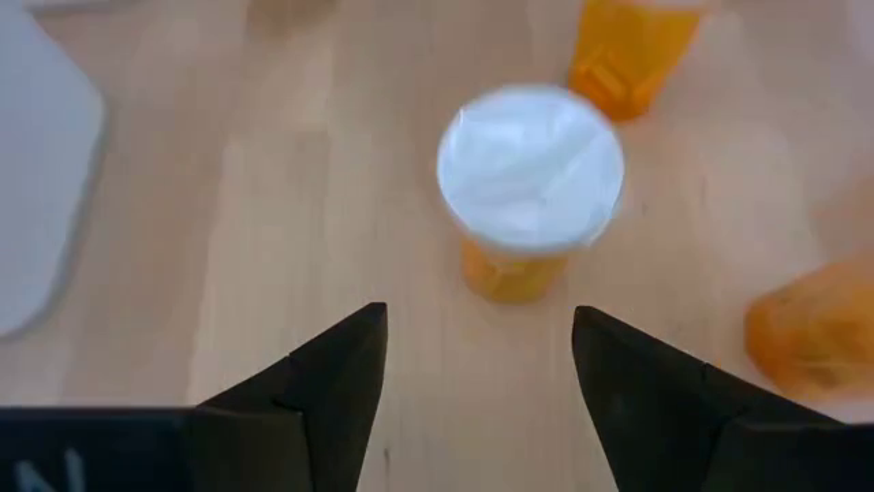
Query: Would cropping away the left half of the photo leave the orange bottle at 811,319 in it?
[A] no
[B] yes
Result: B
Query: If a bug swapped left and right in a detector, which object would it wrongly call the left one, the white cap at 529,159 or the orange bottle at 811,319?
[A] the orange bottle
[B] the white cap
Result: A
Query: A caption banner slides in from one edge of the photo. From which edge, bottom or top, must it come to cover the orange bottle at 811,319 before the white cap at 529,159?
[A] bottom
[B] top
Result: A
